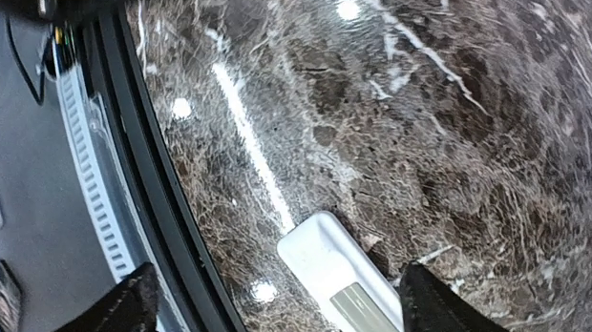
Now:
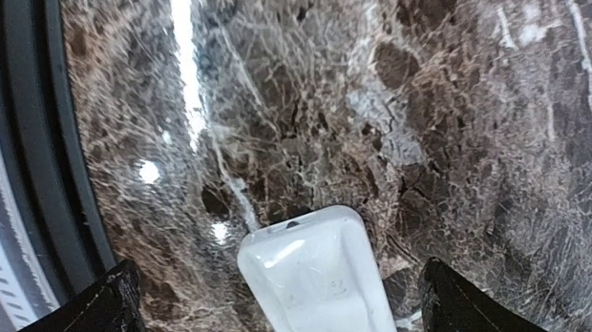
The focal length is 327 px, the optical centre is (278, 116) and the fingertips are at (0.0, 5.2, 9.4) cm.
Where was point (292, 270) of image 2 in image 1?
[300, 246]
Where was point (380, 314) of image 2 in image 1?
[365, 269]
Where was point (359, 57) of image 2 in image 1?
[306, 138]
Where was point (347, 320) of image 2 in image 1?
[339, 269]
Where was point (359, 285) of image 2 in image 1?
[340, 248]
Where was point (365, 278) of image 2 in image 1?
[342, 244]
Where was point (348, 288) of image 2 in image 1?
[332, 250]
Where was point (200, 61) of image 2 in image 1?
[239, 162]
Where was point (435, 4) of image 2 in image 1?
[334, 97]
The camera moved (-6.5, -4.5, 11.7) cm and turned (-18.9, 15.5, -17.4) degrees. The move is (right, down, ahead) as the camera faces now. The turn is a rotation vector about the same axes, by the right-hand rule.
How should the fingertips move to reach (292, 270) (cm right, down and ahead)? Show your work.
Same point in image 1: (300, 246)
Lens distortion: large, but it mostly cancels out here
With the camera's turn undone = (300, 246) rotated by (18.9, -15.5, 17.4) degrees = (190, 122)
Parallax in y = 122 - 270 = -148 px
Pixels from centre = 122 - 116 = 6 px
Depth = (focal length * move down - pixels from centre * move ahead) / parallax = (327 * (-4.5) - 6 * 11.7) / (-148) = (-1471.5 - 70.2) / (-148) = -1541.7 / (-148) = 10.4 cm
Right of the camera ~ 0.5 cm
Down from the camera ~ 5.3 cm
From the fingertips = (right, down, depth) - fingertips = (0.5, 5.3, 10.4) - (0.0, 5.2, 9.4) = (0.5, 0.1, 1.0) cm
Is that point where the fingertips would close? maybe
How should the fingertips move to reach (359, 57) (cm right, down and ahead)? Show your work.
Same point in image 1: (306, 138)
Lens distortion: small
With the camera's turn undone = (306, 138) rotated by (18.9, -15.5, 17.4) degrees = (226, 22)
Parallax in x = 226 - 359 = -133 px
Pixels from centre = 226 - 278 = -52 px
Depth = (focal length * move right - pixels from centre * move ahead) / parallax = (327 * (-6.5) - (-52) * 11.7) / (-133) = (-2125.5 - (-608.4)) / (-133) = -1517.1 / (-133) = 11.4 cm
Right of the camera = (x - centre x) * depth / focal length = (359 - 278) * 11.4 / 327 = 2.8 cm
Down from the camera = (y - centre y) * depth / focal length = (57 - 116) * 11.4 / 327 = -2.1 cm
From the fingertips = (right, down, depth) - fingertips = (2.8, -2.1, 11.4) - (0.0, 5.2, 9.4) = (2.8, -7.3, 2.0) cm
Is that point where the fingertips would close? no
